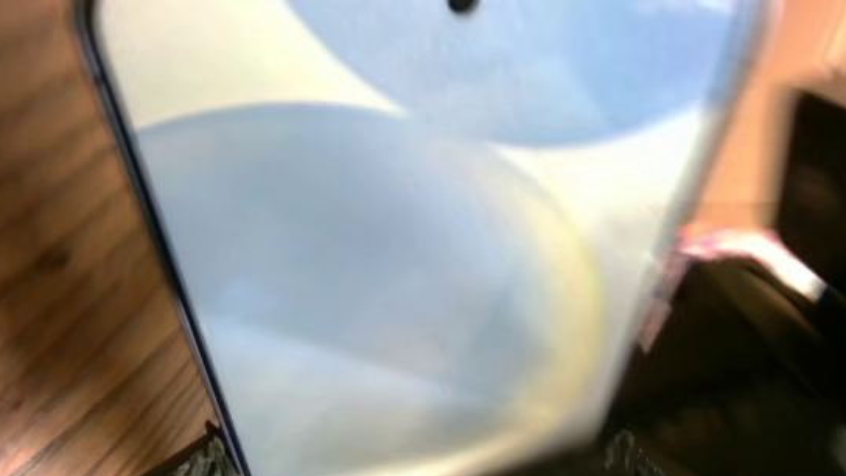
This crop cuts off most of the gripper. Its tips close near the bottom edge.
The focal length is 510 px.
Quick sanity check: is the phone @ [416, 162] closer than 80 millimeters to the end effector tips? yep
